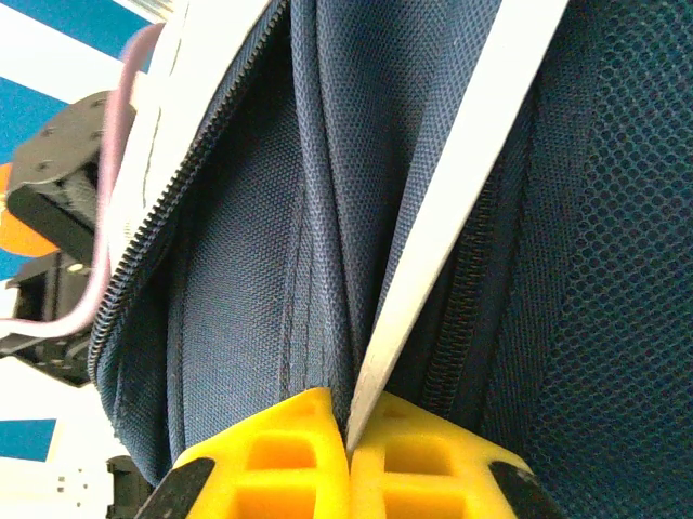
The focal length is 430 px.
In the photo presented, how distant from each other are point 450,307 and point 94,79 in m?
0.865

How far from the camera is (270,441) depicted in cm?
7.1

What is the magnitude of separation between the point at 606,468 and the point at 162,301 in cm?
11.5

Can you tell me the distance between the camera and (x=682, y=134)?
0.076 m

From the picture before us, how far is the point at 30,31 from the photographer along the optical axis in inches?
26.69

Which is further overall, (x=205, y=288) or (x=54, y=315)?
(x=54, y=315)

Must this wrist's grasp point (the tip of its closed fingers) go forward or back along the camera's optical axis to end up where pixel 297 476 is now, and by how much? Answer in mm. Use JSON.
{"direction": "back", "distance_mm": 35}

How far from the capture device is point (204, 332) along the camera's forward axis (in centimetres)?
11.6

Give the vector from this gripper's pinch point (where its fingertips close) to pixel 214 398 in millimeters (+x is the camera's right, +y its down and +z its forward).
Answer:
(-36, 4, 20)

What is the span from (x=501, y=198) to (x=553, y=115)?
0.019 metres

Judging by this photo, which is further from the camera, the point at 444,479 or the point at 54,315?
the point at 54,315

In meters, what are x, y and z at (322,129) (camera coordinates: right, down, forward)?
(-0.004, -0.024, 0.079)

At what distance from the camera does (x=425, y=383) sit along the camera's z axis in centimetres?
9.0

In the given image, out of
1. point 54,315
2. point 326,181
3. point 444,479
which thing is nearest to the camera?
point 444,479

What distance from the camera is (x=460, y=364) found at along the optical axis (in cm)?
8.8

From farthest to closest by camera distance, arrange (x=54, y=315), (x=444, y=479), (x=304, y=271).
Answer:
(x=54, y=315) → (x=304, y=271) → (x=444, y=479)

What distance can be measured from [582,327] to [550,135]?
0.039 m

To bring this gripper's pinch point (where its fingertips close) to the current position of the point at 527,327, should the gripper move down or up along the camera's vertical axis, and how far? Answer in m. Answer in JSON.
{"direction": "up", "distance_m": 0.020}

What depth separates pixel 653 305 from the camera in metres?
0.080

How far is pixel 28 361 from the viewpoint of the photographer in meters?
0.239

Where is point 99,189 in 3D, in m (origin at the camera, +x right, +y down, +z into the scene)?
(-0.106, -0.030, 0.182)

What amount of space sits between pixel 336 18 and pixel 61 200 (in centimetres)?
16.5

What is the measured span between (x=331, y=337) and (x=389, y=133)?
4.2cm

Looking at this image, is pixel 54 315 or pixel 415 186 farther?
pixel 54 315

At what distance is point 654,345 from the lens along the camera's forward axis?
80 millimetres

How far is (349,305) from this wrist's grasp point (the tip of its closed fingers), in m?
0.029

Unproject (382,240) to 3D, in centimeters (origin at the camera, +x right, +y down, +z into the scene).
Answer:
(0.8, -0.4, 8.3)
